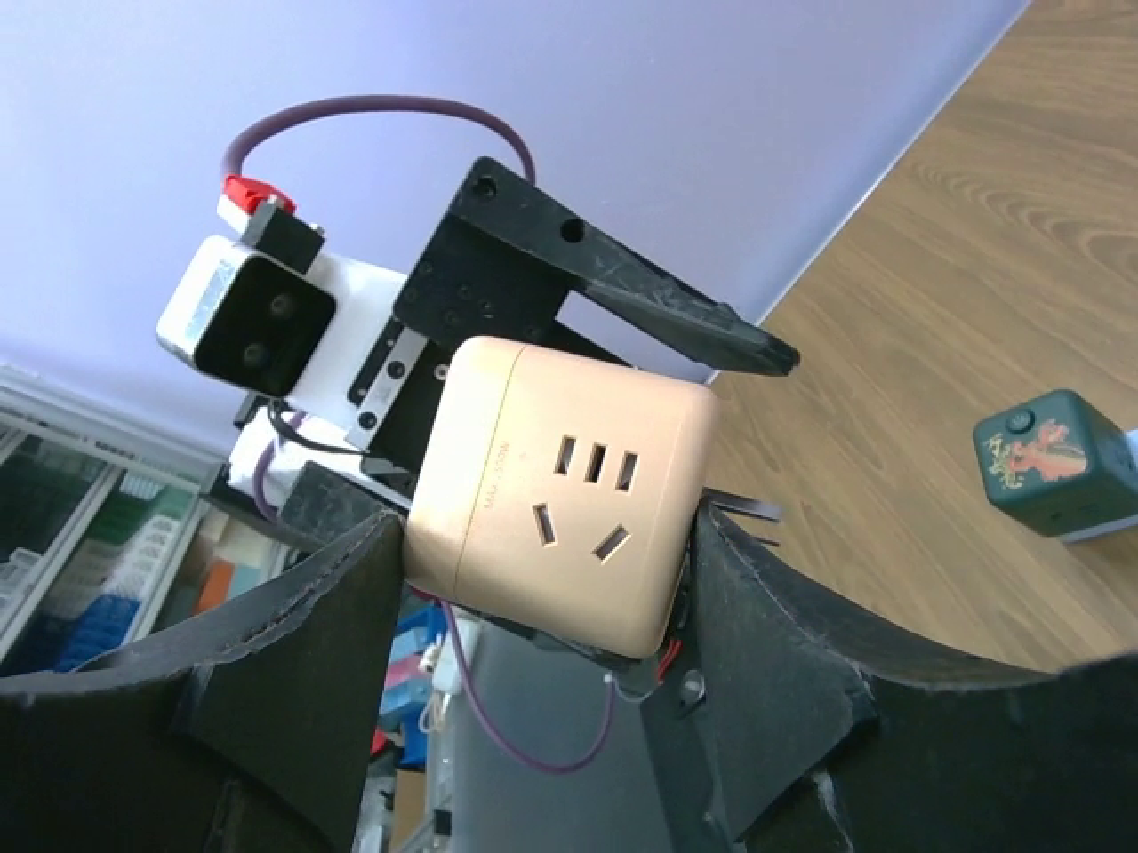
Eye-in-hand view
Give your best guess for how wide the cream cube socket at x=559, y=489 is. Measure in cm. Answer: Around 5.6 centimetres.
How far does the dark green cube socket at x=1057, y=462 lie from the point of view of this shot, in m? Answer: Around 0.355 metres.
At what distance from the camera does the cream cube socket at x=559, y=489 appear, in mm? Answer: Around 140 millimetres.
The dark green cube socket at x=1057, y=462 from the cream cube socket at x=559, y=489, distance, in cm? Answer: Around 33.0 centimetres.
